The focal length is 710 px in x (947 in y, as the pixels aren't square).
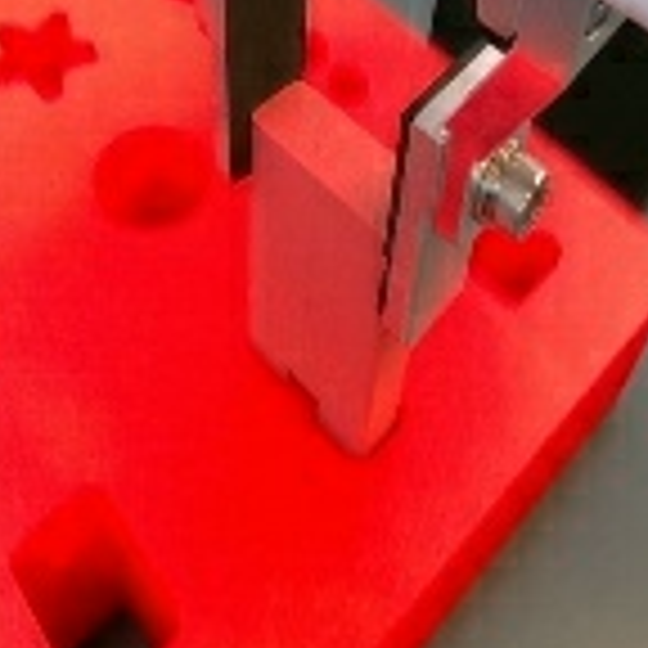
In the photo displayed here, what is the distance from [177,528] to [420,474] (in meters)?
0.057

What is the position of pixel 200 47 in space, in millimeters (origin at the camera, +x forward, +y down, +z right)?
(247, -73, -43)

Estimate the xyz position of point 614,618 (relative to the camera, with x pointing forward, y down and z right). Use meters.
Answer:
(0.205, 0.064, 0.084)

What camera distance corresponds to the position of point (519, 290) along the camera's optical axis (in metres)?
0.221

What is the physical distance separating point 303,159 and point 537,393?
8.2cm

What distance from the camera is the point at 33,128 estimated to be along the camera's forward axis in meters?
0.217

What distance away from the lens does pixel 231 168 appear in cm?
14.8

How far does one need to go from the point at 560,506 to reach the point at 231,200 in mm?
124

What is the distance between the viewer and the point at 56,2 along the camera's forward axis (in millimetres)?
254

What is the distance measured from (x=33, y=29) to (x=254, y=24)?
147 mm

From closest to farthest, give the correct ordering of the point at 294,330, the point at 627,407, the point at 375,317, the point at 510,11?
the point at 510,11 → the point at 375,317 → the point at 294,330 → the point at 627,407

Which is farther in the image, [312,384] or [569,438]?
[569,438]

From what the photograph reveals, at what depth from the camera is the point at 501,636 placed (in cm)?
19.9

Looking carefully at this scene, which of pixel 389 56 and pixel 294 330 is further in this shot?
pixel 389 56

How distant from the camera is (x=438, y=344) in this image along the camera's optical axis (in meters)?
0.190

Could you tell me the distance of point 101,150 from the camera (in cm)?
21.5

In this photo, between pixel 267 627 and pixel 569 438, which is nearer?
pixel 267 627

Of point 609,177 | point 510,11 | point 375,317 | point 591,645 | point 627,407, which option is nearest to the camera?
point 510,11

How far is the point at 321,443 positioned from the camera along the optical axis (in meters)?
0.170

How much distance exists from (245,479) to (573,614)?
0.349 ft

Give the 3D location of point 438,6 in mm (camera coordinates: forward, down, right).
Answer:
(335, -111, 53)

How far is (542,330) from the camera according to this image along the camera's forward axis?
0.640ft

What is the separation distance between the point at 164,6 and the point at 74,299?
0.364ft
